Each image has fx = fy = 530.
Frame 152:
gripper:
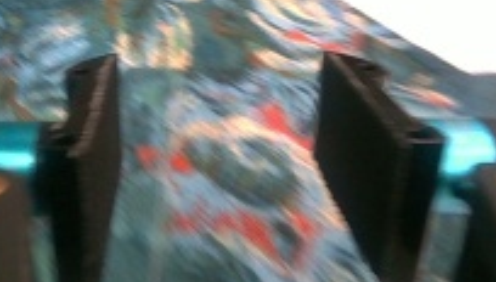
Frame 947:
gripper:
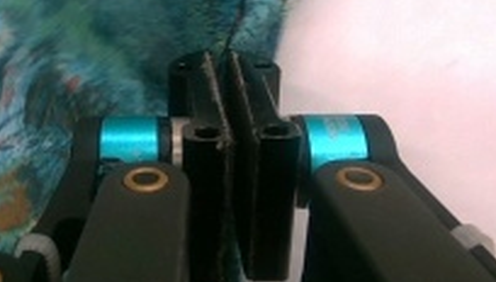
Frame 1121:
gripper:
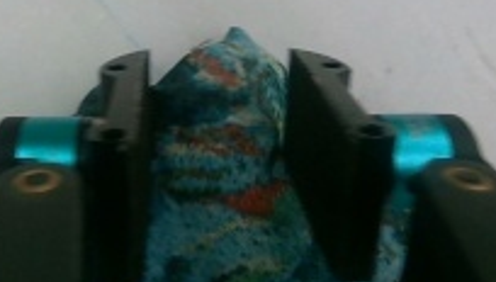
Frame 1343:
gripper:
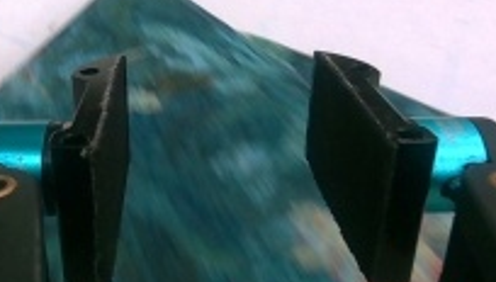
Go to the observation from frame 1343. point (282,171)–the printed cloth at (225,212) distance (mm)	24
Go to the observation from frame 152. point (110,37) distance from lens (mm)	196
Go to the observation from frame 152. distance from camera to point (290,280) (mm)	155
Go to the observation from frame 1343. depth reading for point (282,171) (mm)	178
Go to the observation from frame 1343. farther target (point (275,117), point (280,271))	point (275,117)
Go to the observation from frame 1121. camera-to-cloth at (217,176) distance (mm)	91
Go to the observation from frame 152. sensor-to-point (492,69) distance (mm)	212
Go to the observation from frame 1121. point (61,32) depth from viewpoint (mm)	120
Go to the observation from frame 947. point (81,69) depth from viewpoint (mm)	112
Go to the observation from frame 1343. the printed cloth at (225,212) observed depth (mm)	169
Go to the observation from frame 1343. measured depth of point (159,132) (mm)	180
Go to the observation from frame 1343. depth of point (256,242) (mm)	165
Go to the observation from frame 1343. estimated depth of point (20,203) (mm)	66
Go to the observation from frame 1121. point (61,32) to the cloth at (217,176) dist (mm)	58
